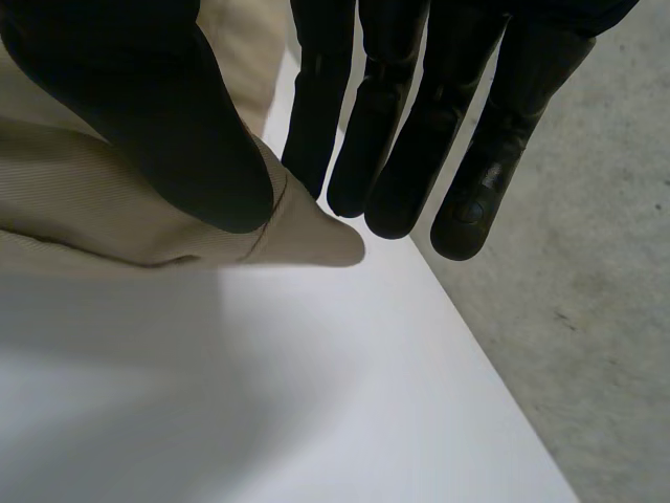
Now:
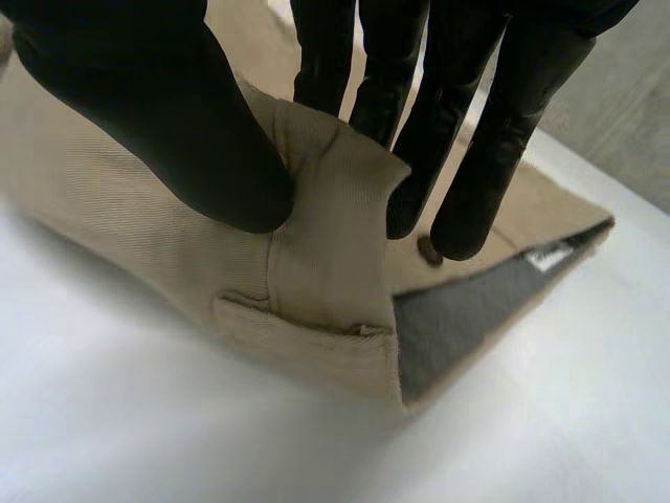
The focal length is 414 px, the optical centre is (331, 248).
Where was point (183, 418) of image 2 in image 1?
out of view
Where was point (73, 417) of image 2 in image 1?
out of view
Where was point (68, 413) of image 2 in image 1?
out of view
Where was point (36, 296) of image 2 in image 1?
out of view
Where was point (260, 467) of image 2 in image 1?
out of view
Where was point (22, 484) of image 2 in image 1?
out of view
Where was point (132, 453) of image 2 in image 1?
out of view
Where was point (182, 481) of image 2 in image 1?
out of view
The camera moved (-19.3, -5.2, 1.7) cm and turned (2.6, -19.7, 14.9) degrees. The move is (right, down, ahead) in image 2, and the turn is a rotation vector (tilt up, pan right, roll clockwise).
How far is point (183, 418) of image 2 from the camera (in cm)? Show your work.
In image 1: out of view, so can't triangulate
Estimated depth ≈ 13.8 cm
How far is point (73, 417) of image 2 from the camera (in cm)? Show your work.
In image 1: out of view, so can't triangulate
Estimated depth ≈ 13.1 cm
